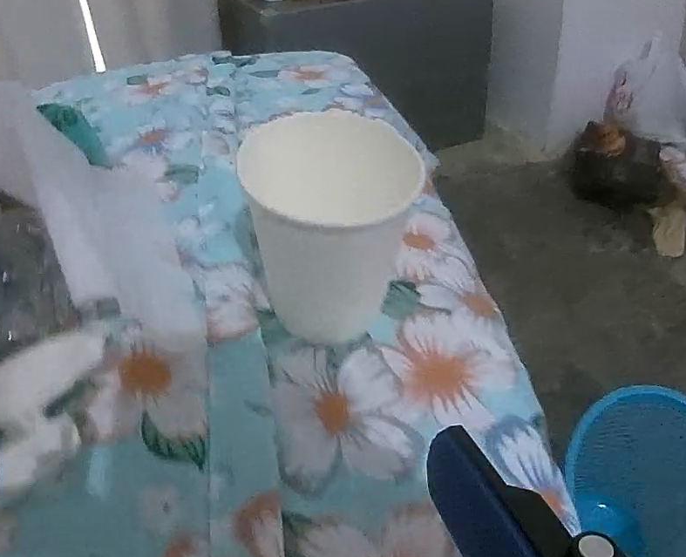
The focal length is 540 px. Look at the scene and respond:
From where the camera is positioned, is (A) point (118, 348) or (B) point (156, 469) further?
(A) point (118, 348)

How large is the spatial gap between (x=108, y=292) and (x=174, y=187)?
0.465 feet

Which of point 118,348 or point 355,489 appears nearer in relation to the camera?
point 355,489

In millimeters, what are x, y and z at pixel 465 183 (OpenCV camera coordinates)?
(286, -212, 1193)

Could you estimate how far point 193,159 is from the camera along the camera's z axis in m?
0.334

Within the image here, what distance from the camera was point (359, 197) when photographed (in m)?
0.208

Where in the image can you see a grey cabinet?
[354,46]

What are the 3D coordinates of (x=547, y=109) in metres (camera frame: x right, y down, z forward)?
(0.522, -0.403, 1.211)

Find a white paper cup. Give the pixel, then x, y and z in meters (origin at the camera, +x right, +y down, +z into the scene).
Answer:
[329,227], at (-0.004, -0.017, 0.179)

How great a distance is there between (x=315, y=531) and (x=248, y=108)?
0.329m

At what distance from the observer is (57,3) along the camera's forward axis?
2.893 feet

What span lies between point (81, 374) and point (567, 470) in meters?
0.460

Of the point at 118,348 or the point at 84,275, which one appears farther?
the point at 118,348

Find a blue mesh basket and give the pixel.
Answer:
(657,482)

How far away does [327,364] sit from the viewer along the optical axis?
23.1 cm

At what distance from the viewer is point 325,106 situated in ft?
1.332

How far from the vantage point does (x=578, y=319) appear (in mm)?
902

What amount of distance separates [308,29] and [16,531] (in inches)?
36.99

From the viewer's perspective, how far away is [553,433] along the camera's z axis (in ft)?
2.442

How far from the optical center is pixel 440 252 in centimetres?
28.7
